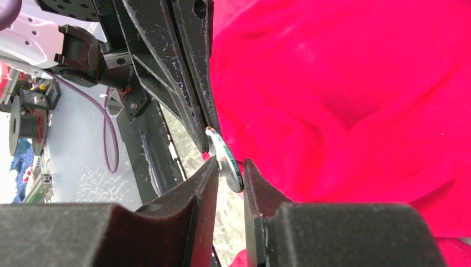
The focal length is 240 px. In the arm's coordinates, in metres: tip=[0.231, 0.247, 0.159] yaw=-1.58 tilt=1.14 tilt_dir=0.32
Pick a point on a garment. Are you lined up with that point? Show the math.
Garment: at (340, 73)
Spot straight below the gripper: (295, 166)
Offset right in the image ≈ 0.038 m
Offset up in the image ≈ 0.100 m
Image right, in the arm's axes = (cos(yaw), sin(yaw)) = (cos(-1.58), sin(-1.58)) = (-0.009, -1.000)
Image up, in the arm's axes = (-sin(yaw), cos(yaw)) = (1.000, -0.009)
Move = offset right × image right + offset up × image up = 0.038 × (-0.009, -1.000) + 0.100 × (1.000, -0.009) = (0.100, -0.039) m
Goal = tip + move = (0.231, 0.247) + (0.100, -0.039) = (0.331, 0.208) m
Distance to move = √(0.100² + (-0.039)²) = 0.107 m
Lined up (within 0.02 m)? 0.107 ≥ 0.02, so no
